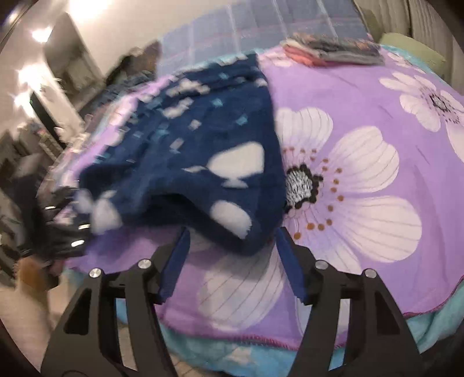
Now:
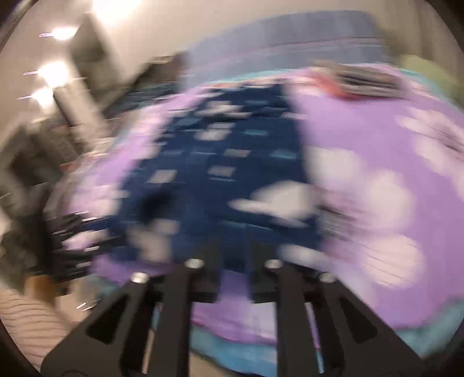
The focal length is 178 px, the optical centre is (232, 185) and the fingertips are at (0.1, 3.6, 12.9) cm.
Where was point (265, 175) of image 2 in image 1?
[224, 141]
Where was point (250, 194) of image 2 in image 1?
[207, 161]
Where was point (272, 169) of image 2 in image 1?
[232, 134]
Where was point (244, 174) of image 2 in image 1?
[203, 143]
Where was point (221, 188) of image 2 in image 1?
[173, 159]
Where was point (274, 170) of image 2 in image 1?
[234, 135]
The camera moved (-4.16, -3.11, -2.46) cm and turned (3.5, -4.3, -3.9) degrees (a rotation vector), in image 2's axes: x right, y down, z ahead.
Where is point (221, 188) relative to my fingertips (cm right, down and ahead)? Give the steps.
Match in image 1: (173, 159)
Lens distortion: small
With the camera's turn undone = (173, 159) rotated by (-3.5, 4.3, 3.9) degrees = (189, 167)
Disparity in x = 189 - 221 = -32 px
Pixels from centre = 189 - 232 = -43 px
Depth = (focal length * move right - pixels from centre * move ahead) / disparity = (178 * (-4.16) - (-43) * (-2.46)) / (-32) = (-740.48 - 105.78) / (-32) = -846.26 / (-32) = 26.4 cm
Right of the camera = (x - centre x) * depth / focal length = (221 - 232) * 26.4 / 178 = -1.6 cm
Down from the camera = (y - centre y) * depth / focal length = (188 - 185) * 26.4 / 178 = 0.4 cm
From the fingertips = (right, down, depth) - fingertips = (-1.6, 0.4, 26.4) - (0.1, 3.6, 12.9) = (-1.7, -3.2, 13.5) cm
Is that point where the fingertips would close? no
